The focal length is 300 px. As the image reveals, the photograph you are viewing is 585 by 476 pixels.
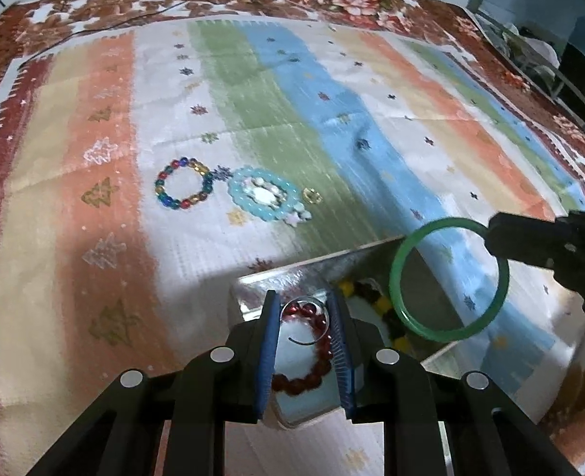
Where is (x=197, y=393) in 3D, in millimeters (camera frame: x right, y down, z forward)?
(-24, 39, 64)

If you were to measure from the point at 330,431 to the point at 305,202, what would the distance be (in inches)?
8.58

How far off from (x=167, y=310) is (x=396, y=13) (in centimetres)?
115.0

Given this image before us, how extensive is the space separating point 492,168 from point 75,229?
62.1 cm

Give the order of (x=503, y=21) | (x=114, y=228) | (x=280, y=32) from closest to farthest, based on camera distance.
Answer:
(x=114, y=228) < (x=280, y=32) < (x=503, y=21)

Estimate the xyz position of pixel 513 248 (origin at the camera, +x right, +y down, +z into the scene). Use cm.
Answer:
(11.4, 0.6, 12.4)

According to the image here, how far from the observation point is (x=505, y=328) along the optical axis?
0.854 ft

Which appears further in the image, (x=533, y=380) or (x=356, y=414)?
(x=533, y=380)

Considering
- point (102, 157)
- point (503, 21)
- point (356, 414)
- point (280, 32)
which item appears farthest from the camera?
point (503, 21)

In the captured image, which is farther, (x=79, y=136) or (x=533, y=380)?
(x=79, y=136)

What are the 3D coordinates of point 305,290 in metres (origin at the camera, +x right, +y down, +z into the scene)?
(0.009, 0.039, 0.222)

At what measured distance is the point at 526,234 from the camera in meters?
0.118

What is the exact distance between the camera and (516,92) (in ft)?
2.542

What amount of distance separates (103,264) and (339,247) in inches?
8.68

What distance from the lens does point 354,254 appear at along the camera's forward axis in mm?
209

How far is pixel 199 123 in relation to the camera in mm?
340

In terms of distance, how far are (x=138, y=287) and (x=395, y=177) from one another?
0.314m

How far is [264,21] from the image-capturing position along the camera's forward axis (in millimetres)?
574

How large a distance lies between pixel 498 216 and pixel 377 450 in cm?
19.5

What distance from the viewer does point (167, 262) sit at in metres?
0.236

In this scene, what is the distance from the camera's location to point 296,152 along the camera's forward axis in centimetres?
34.6

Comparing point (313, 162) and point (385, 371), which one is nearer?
point (385, 371)

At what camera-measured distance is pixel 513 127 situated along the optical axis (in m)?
0.596
